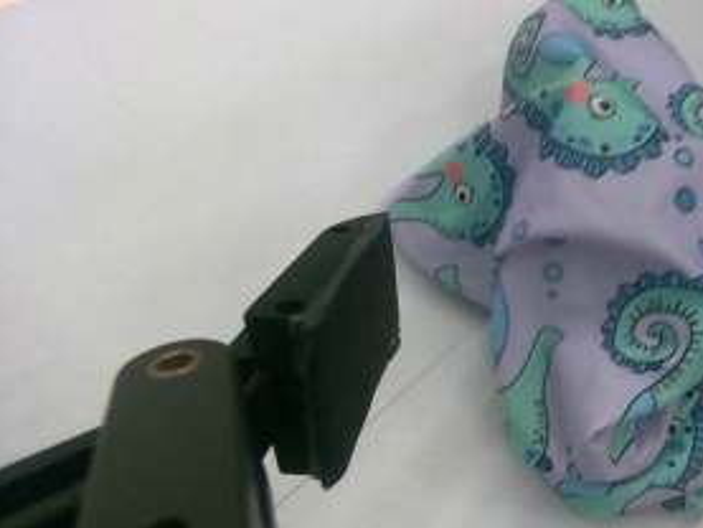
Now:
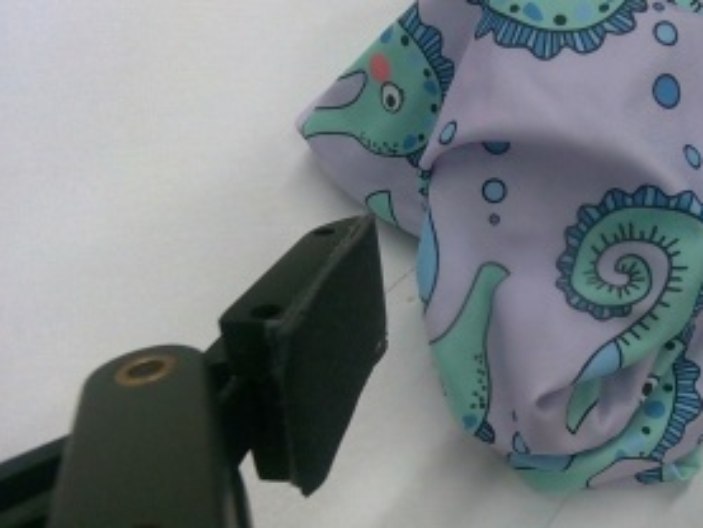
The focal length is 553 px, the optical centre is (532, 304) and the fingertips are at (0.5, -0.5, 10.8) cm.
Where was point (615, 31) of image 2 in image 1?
[646, 156]
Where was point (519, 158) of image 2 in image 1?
[572, 249]
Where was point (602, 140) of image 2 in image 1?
[638, 238]
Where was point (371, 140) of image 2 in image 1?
[444, 226]
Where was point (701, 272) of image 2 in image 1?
out of view
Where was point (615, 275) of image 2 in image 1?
[648, 338]
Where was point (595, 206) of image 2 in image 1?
[631, 285]
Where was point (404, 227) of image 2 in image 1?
[467, 295]
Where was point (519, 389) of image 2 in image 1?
[575, 427]
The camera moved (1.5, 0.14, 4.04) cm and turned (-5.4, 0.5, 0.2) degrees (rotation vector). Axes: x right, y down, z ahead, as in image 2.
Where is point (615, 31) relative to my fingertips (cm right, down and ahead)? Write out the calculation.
Same point in image 1: (646, 156)
Lens distortion: small
With the camera's turn undone = (646, 156) rotated by (5.4, -0.5, -0.2) degrees = (644, 98)
Shift in y = 98 − 31 = 67 px
Pixels from centre = 98 − 304 = -206 px
Depth = (focal length × move down − pixels from centre × move ahead) ÷ shift = (553 × 0.14 − (-206) × 4.04) ÷ 67 = (77.42 − (-832.24)) ÷ 67 = 909.66 ÷ 67 = 13.6 cm
Right of the camera = (x − centre x) × depth ÷ focal length = (615 − 532) × 13.6 ÷ 553 = 2.0 cm
Down from the camera = (y − centre y) × depth ÷ focal length = (31 − 304) × 13.6 ÷ 553 = -6.7 cm
Offset = (right, down, depth) − fingertips = (2.0, -6.7, 13.6) − (0.5, -0.5, 10.8) = (1.5, -6.2, 2.8) cm
Between the fingers? no
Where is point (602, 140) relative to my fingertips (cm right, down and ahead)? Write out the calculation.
Same point in image 1: (638, 238)
Lens distortion: small
With the camera's turn undone = (638, 238) rotated by (5.4, -0.5, -0.2) degrees = (634, 184)
Shift in y = 184 − 140 = 44 px
Pixels from centre = 184 − 304 = -120 px
Depth = (focal length × move down − pixels from centre × move ahead) ÷ shift = (553 × 0.14 − (-120) × 4.04) ÷ 44 = (77.42 − (-484.8)) ÷ 44 = 562.22 ÷ 44 = 12.8 cm
Right of the camera = (x − centre x) × depth ÷ focal length = (602 − 532) × 12.8 ÷ 553 = 1.6 cm
Down from the camera = (y − centre y) × depth ÷ focal length = (140 − 304) × 12.8 ÷ 553 = -3.8 cm
Offset = (right, down, depth) − fingertips = (1.6, -3.8, 12.8) − (0.5, -0.5, 10.8) = (1.1, -3.3, 2.0) cm
Between the fingers? no
